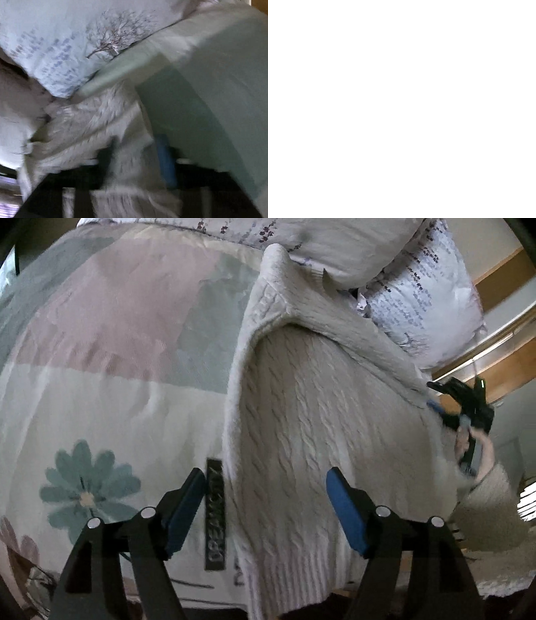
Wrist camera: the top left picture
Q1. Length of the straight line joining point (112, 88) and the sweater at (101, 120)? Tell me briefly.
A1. The distance separating point (112, 88) and the sweater at (101, 120) is roughly 5.6 cm.

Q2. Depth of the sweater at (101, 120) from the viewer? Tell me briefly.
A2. The sweater at (101, 120) appears at a camera distance of 19.9 cm.

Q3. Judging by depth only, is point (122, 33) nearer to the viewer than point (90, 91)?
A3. Yes.

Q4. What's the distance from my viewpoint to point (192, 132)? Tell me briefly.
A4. The distance between the lens and point (192, 132) is 13.0 cm.

